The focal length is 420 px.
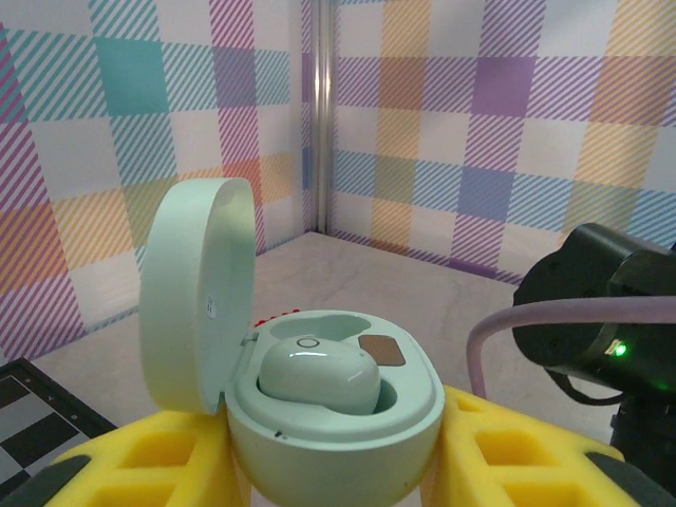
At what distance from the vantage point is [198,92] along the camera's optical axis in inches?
23.87

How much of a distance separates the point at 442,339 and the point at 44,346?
490 mm

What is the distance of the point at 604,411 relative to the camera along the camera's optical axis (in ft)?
1.352

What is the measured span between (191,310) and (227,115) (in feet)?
2.192

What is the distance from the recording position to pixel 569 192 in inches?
25.75

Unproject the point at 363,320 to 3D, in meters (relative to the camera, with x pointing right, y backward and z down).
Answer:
(0.008, -0.103, 0.016)

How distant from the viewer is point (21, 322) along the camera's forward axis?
1.556 ft

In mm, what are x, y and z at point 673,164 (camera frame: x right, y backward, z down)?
(476, -573, -126)

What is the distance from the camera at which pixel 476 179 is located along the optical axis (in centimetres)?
72.9

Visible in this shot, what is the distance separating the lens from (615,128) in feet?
1.959

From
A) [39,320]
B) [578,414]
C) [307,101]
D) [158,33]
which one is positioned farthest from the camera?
[307,101]

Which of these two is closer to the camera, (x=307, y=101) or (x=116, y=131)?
(x=116, y=131)

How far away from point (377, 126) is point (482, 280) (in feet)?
1.159

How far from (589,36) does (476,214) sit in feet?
1.012

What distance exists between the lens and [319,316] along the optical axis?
10.4cm

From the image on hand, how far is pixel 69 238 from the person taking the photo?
19.63 inches

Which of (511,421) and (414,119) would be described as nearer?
(511,421)

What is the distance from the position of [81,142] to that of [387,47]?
529 millimetres

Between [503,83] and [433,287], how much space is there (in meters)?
0.345

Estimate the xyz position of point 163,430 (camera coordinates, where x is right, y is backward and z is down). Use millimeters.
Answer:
(-27, -66, 28)

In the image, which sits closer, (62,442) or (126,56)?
(62,442)

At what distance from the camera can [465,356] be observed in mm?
490

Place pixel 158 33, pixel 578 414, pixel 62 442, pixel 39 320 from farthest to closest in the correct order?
pixel 158 33, pixel 39 320, pixel 578 414, pixel 62 442
